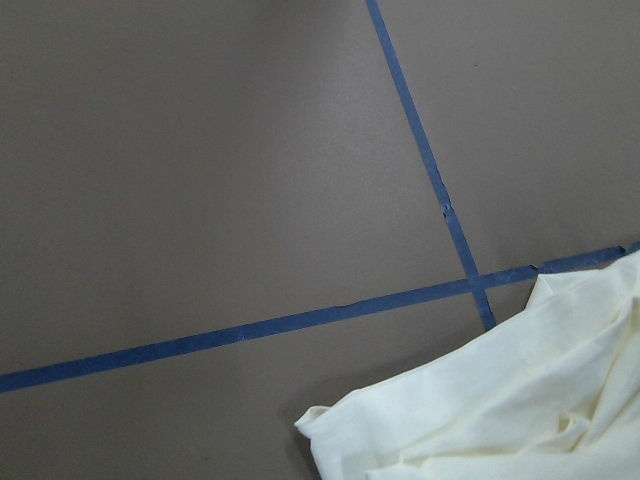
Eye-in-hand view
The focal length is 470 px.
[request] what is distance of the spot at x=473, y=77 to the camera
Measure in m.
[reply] That's 0.399 meters.
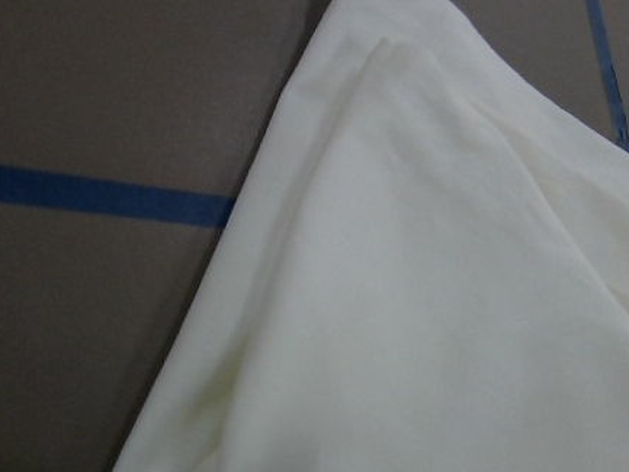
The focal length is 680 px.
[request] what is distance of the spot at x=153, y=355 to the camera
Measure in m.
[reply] That's 0.171 meters.
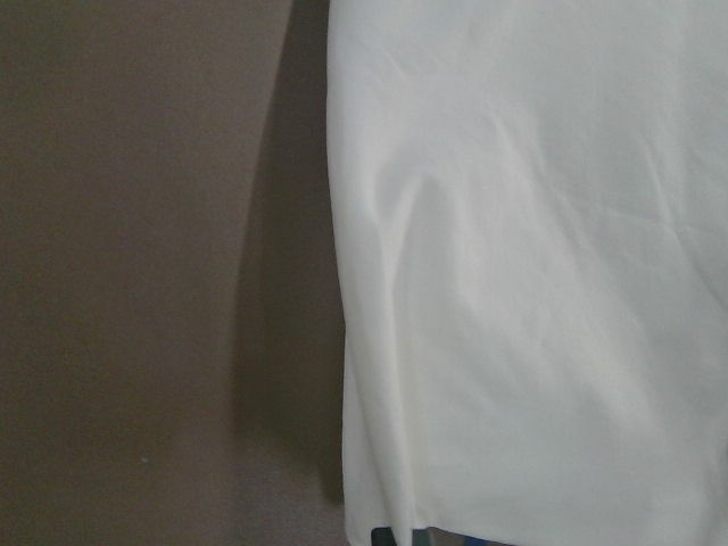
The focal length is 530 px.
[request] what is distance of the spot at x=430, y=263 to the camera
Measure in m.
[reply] That's 0.197 meters.
